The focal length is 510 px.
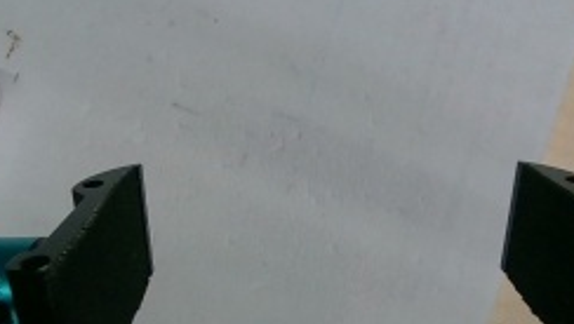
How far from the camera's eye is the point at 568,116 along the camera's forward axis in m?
0.268

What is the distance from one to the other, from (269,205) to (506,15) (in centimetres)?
15.6

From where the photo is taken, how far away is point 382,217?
0.257 metres

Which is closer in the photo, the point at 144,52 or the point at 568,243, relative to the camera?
the point at 568,243

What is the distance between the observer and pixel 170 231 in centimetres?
25.6

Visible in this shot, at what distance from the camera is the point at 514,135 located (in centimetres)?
26.1

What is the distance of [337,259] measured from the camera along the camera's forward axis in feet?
0.834

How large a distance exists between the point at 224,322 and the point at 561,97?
8.06 inches

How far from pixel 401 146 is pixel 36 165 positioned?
18.7 centimetres

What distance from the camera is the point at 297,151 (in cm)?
26.1

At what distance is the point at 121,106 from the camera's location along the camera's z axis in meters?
0.264

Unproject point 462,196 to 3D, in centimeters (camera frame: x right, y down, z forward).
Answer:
(8.8, 1.7, 25.8)

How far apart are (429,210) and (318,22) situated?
11.1cm

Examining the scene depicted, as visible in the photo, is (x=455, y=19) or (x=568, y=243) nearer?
(x=568, y=243)

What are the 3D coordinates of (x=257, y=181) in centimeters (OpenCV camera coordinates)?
(-1.5, 1.0, 25.9)

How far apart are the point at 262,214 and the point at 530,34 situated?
0.165 metres

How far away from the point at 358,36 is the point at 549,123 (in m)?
0.106

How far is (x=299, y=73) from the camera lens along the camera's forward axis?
26.5 centimetres

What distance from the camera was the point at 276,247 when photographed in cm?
25.5

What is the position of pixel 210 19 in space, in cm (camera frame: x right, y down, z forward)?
(-4.0, -7.3, 26.8)
